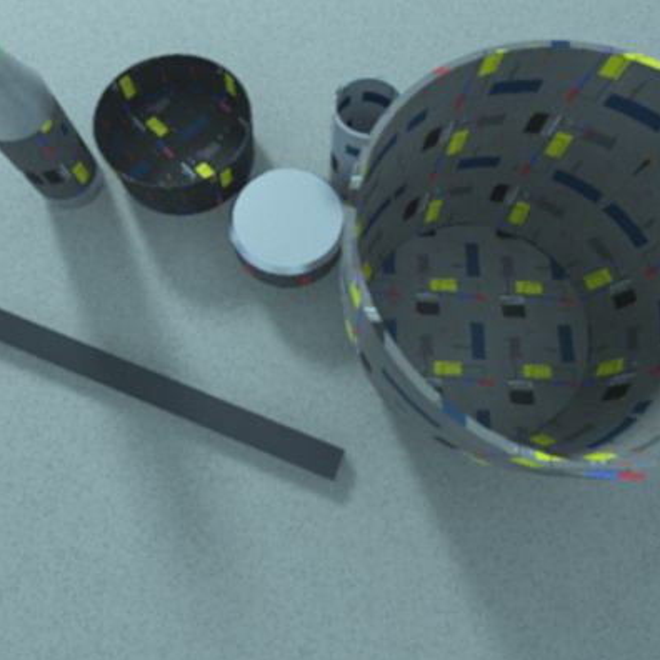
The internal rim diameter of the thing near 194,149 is 0.114 metres.
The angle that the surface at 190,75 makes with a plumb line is 3 deg.
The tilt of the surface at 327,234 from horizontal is 1 deg.
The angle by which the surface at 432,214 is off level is 73 deg.
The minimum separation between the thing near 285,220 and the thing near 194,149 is 0.014 metres.
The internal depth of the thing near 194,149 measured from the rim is 0.037 metres.
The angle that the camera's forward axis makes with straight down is 16 deg.
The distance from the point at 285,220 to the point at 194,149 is 0.112 metres.
